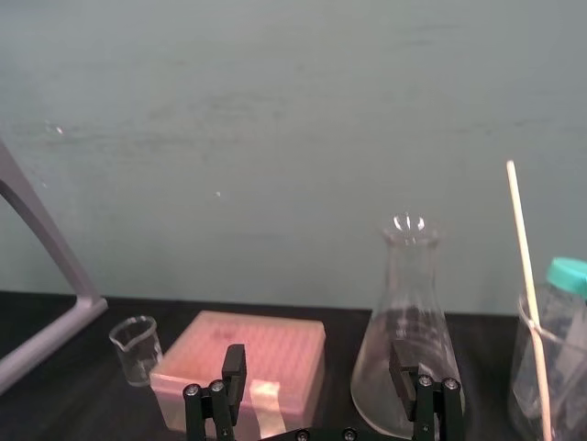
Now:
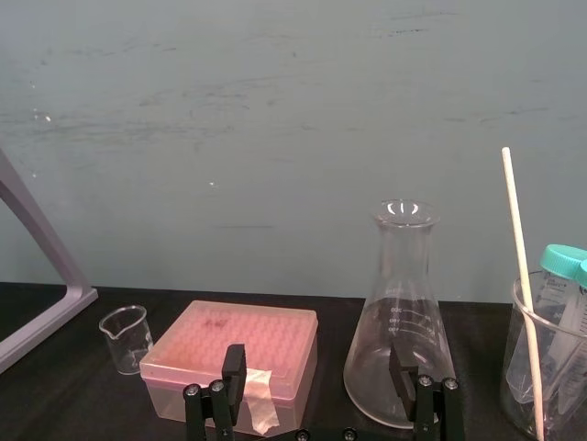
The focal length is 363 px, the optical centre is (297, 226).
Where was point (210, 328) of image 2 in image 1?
[219, 339]
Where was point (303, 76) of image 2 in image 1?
[309, 89]
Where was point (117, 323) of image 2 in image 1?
[127, 334]
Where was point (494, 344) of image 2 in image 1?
[501, 357]
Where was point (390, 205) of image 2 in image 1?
[396, 219]
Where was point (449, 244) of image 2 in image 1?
[455, 255]
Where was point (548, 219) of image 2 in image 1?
[554, 230]
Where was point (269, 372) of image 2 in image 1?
[277, 384]
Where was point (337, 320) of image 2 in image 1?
[344, 331]
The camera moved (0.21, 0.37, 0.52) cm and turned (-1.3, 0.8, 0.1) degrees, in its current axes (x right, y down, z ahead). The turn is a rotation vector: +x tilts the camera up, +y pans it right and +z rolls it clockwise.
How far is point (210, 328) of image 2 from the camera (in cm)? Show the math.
Same point in image 1: (219, 339)
Lens distortion: small
With the camera's turn undone = (219, 339) rotated by (1.3, -0.8, -0.1) degrees = (214, 331)
Parallax in x = 214 − 210 = 4 px, too small to triangulate
Depth ≈ 29.2 cm
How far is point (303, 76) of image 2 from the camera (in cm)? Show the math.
Same point in image 1: (309, 89)
Lens distortion: small
With the camera's turn undone = (309, 89) rotated by (1.3, -0.8, -0.1) degrees = (304, 80)
Parallax in y = 80 − 76 = 4 px, too small to triangulate
Depth ≈ 56.6 cm
